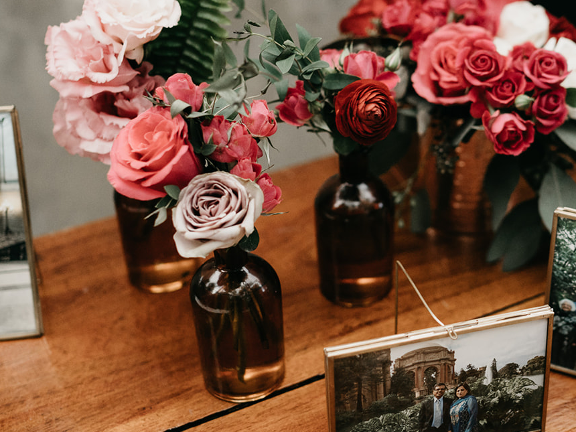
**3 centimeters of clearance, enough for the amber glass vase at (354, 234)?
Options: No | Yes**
No

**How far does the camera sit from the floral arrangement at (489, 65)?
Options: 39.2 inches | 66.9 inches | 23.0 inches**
23.0 inches

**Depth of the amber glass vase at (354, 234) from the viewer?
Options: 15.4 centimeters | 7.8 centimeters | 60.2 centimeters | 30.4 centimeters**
60.2 centimeters

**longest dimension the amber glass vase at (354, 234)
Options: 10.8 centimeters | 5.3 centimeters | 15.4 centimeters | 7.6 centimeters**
10.8 centimeters

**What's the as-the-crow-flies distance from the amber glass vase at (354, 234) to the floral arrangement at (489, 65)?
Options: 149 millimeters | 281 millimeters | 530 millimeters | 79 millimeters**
149 millimeters

